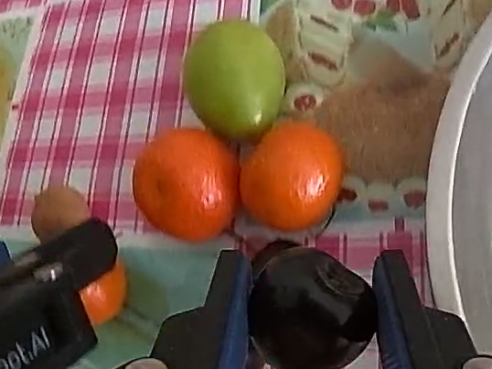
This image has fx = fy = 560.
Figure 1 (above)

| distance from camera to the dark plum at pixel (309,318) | 108 mm |
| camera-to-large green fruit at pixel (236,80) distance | 195 mm |
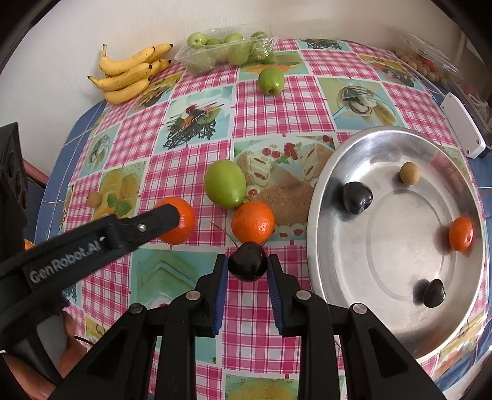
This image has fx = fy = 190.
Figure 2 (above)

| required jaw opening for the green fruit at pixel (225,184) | 39 mm |
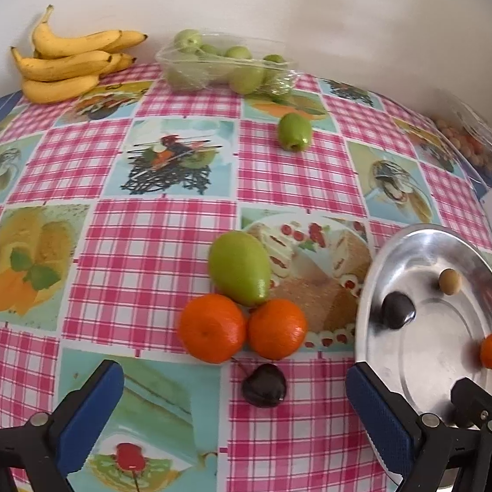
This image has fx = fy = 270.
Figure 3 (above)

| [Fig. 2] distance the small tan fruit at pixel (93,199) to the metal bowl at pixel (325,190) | 313 mm |
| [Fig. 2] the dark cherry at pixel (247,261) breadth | 26 mm |
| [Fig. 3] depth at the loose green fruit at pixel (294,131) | 221 mm |
